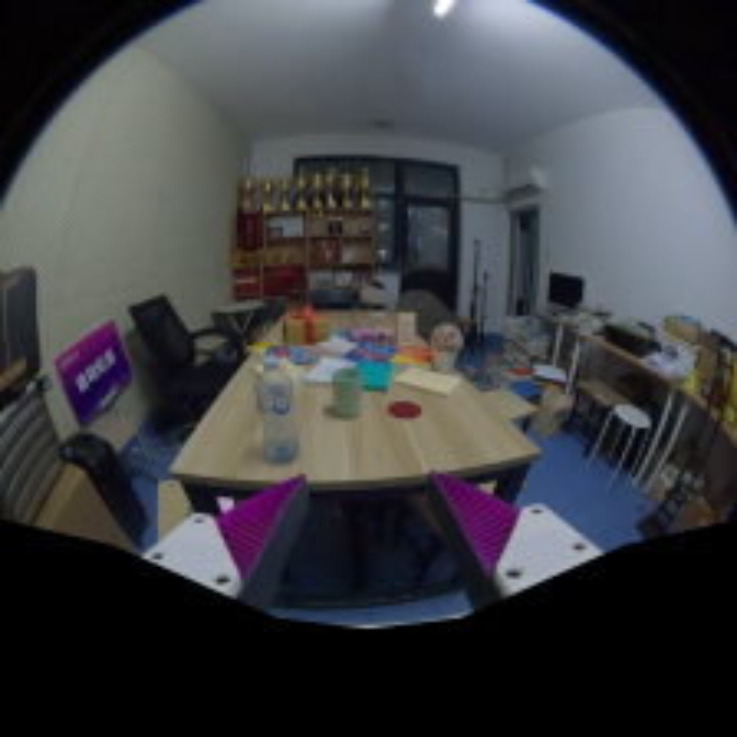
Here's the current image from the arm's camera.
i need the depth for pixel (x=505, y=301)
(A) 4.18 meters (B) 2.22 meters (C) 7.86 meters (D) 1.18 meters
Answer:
A
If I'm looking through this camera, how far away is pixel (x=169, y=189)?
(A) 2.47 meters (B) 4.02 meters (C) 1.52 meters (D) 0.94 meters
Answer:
C
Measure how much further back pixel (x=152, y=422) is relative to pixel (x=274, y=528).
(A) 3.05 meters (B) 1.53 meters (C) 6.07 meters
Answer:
B
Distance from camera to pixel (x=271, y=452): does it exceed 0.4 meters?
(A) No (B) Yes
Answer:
B
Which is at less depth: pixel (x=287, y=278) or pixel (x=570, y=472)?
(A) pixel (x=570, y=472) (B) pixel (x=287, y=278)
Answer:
A
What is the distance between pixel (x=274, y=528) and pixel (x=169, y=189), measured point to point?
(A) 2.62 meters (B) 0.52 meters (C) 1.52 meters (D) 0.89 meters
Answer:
A
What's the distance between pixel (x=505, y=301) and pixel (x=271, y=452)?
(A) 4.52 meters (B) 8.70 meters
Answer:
A
